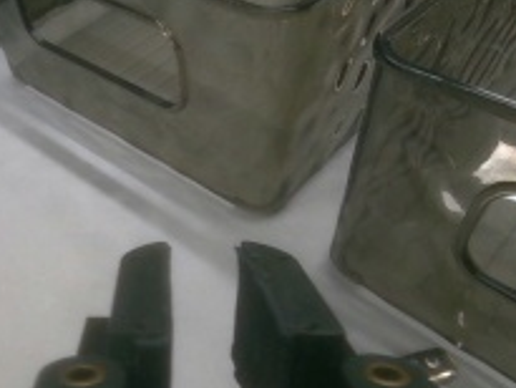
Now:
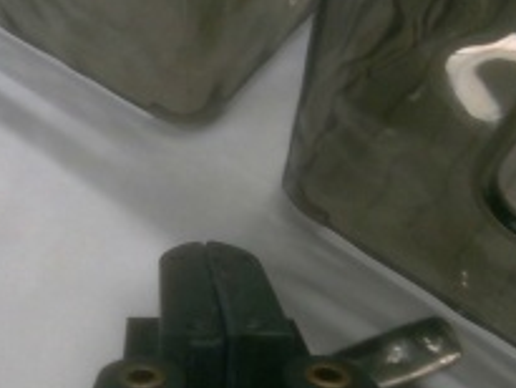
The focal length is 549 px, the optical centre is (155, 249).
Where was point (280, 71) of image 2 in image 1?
[326, 179]
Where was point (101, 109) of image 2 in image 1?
[197, 200]
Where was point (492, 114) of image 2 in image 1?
[461, 209]
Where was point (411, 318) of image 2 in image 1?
[421, 348]
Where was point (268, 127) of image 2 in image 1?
[318, 217]
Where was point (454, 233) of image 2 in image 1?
[448, 287]
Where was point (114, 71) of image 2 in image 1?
[210, 175]
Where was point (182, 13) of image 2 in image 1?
[266, 141]
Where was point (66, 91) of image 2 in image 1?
[171, 187]
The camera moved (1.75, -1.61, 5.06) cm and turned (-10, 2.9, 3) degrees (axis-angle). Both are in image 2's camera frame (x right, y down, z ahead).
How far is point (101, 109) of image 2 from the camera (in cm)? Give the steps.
Match in image 1: (197, 200)
Lens distortion: small
Corrected for the turn = (197, 200) rotated by (10, -2.9, -3) degrees = (165, 100)
Parallax in x = 165 − 101 = 64 px
Pixels from centre = 165 − 155 = 10 px
Depth = (focal length × move right − pixels from centre × move ahead) ÷ parallax = (549 × 1.75 − 10 × 5.06) ÷ 64 = (960.75 − 50.6) ÷ 64 = 910.15 ÷ 64 = 14.2 cm
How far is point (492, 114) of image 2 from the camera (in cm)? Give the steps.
Match in image 1: (461, 209)
Lens distortion: small
Corrected for the turn = (461, 209) rotated by (10, -2.9, -3) degrees = (429, 97)
Parallax in x = 429 − 492 = -63 px
Pixels from centre = 429 − 155 = 274 px
Depth = (focal length × move right − pixels from centre × move ahead) ÷ parallax = (549 × 1.75 − 274 × 5.06) ÷ (-63) = (960.75 − 1386.44) ÷ (-63) = -425.69 ÷ (-63) = 6.8 cm
